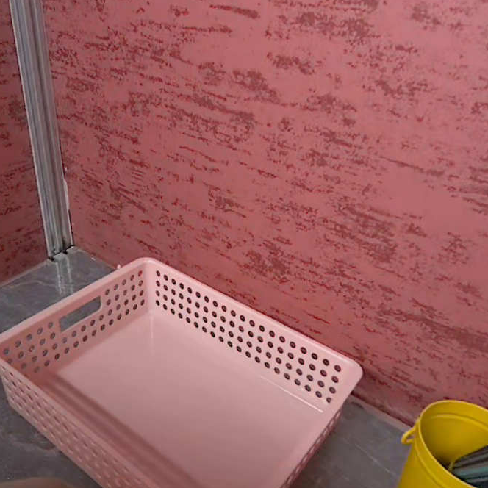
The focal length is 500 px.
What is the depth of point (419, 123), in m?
0.464
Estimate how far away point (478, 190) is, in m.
0.457
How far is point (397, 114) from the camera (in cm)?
47.2
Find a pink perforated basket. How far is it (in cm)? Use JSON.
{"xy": [174, 389], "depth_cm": 61.1}
